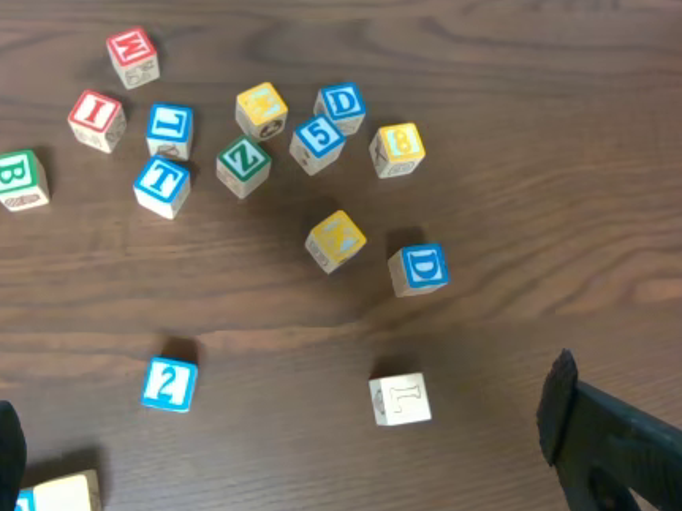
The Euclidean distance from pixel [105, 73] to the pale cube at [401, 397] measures 340 mm.
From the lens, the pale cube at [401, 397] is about 346 mm away.
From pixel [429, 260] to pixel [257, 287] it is 126 mm.
